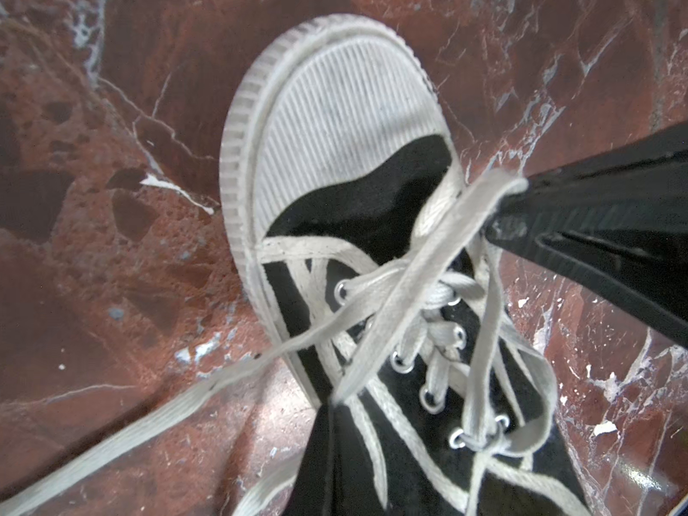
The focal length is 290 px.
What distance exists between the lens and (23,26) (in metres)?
0.091

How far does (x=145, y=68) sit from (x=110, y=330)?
9.4 centimetres

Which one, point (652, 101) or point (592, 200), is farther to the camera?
point (652, 101)

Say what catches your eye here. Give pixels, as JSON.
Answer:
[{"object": "white lace", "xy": [417, 290]}]

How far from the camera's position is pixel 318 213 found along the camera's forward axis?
0.096 metres

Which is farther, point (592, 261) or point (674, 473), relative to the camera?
point (674, 473)

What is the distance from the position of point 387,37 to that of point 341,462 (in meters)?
0.115

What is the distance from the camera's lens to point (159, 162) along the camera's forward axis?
10.9cm

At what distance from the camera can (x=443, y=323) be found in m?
0.102

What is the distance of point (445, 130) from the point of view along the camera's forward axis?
0.350ft

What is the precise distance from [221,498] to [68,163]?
15.0 centimetres

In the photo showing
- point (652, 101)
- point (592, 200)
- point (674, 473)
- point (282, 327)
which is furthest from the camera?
point (674, 473)

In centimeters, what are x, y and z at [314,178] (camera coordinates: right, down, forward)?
(-1.0, -2.3, 9.2)

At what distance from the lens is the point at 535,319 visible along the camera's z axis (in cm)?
19.1

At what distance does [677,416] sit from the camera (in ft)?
0.882

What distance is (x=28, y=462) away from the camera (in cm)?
10.9

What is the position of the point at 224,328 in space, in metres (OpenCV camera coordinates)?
(-0.053, 0.029, 0.127)
